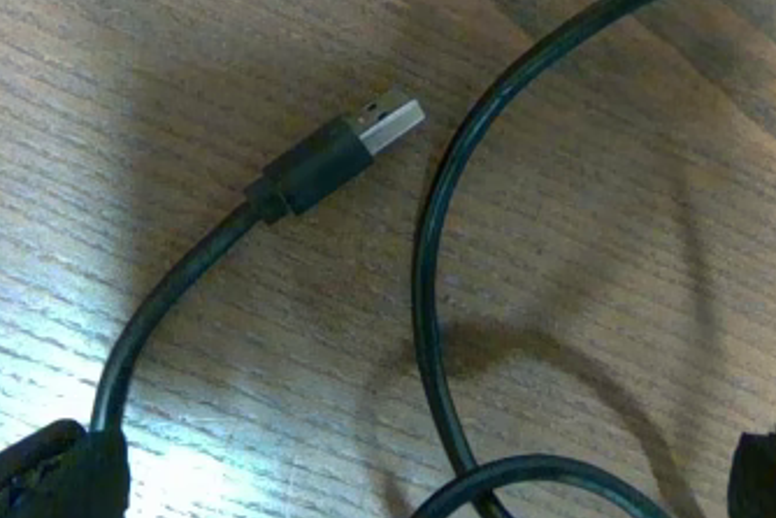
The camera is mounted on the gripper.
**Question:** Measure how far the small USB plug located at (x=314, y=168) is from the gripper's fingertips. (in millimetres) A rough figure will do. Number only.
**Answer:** 65

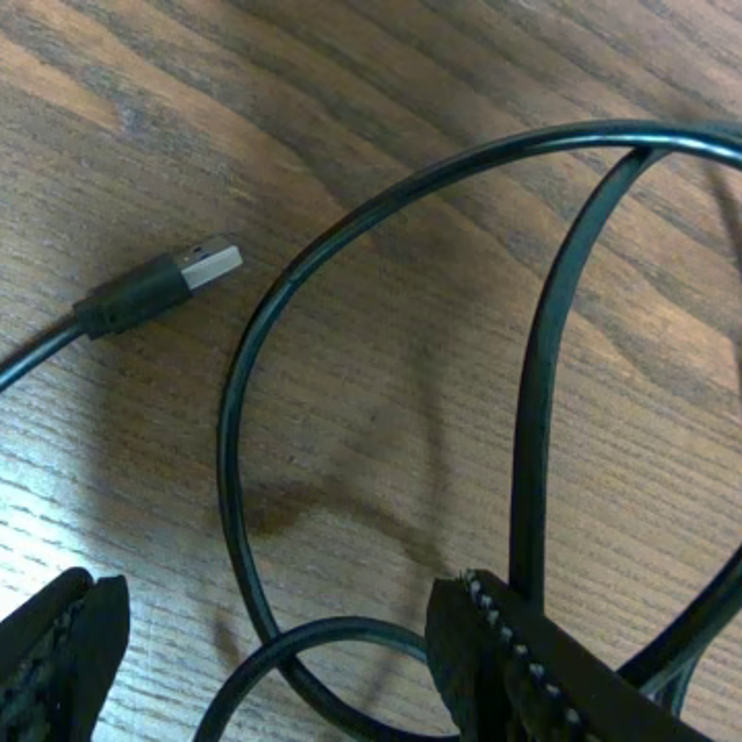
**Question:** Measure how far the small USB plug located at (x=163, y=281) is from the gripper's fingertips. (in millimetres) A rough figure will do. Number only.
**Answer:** 74

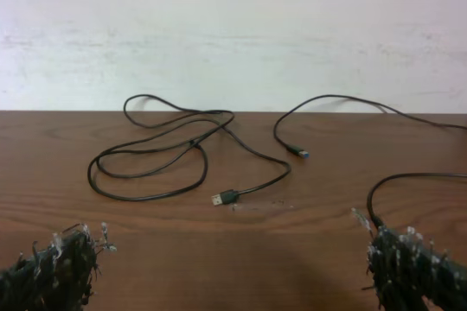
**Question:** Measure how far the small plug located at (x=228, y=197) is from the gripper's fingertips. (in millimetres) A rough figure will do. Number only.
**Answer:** 263

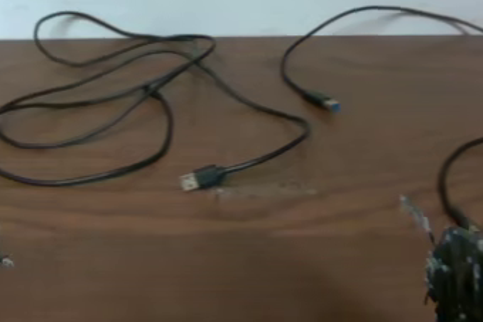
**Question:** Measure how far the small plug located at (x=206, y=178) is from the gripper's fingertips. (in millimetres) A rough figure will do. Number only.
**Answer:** 260

